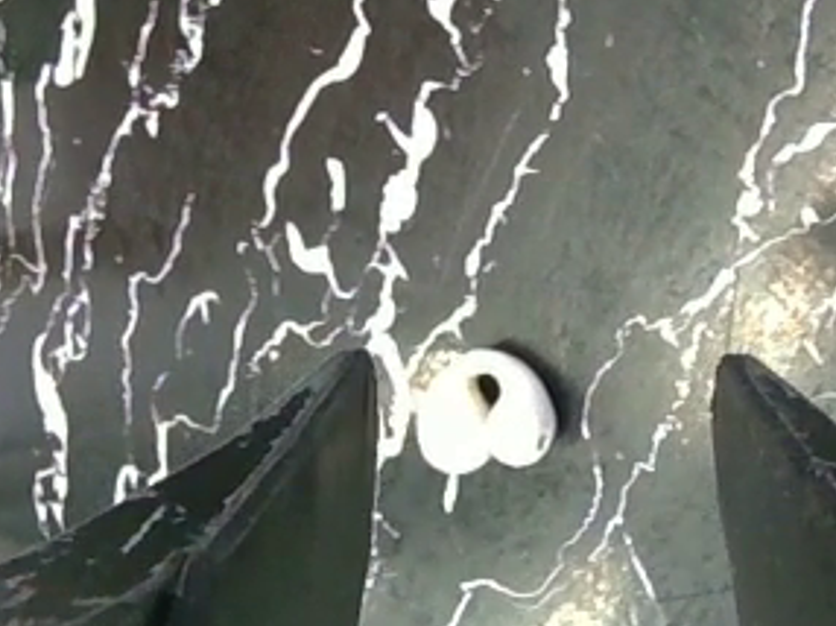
**Question:** Determine whether the tiny glossy white blob is wider than 8 millimetres. (Y/N)
**Answer:** Y

